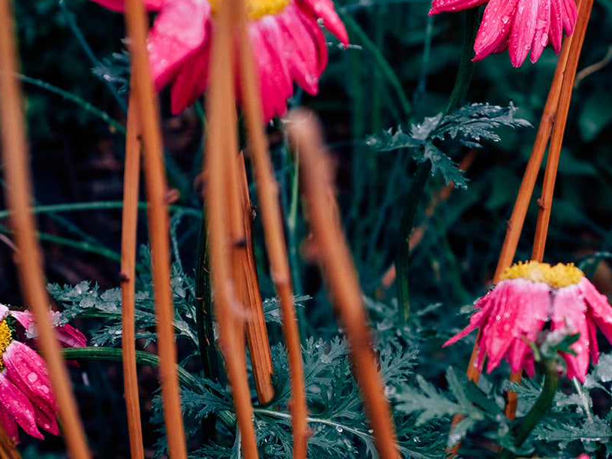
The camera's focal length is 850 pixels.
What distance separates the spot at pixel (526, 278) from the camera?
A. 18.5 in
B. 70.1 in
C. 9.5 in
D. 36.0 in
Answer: C
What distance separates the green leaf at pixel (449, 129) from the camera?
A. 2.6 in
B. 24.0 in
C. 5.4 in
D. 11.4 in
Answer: D
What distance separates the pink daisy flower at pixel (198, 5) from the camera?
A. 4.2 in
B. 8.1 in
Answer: B
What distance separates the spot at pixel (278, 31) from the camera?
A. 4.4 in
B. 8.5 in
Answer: B
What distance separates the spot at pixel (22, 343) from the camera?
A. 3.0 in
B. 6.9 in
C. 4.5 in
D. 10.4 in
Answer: D
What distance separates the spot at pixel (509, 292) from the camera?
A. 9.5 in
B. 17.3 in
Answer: A
